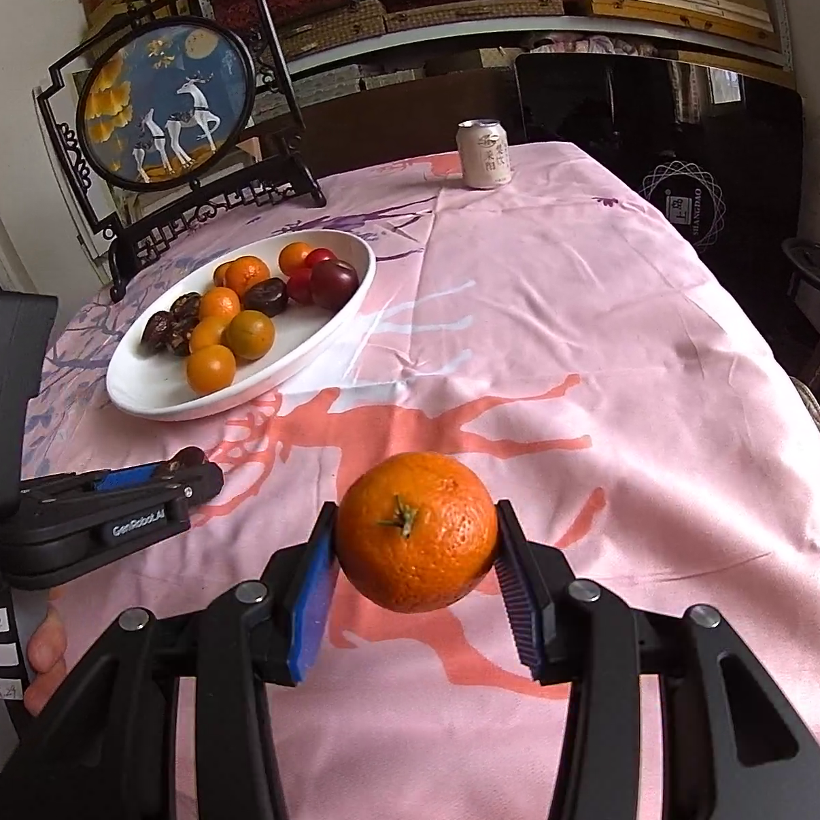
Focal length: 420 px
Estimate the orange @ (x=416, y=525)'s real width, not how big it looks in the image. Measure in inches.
About 1.7 inches across.
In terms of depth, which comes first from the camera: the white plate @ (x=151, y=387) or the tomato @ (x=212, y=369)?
Should be the tomato.
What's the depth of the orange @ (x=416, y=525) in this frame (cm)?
9.7 centimetres.
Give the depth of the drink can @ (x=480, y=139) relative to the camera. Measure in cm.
Somewhere near 43.6 centimetres.
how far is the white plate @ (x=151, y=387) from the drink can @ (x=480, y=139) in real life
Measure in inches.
Approximately 17.9 inches.
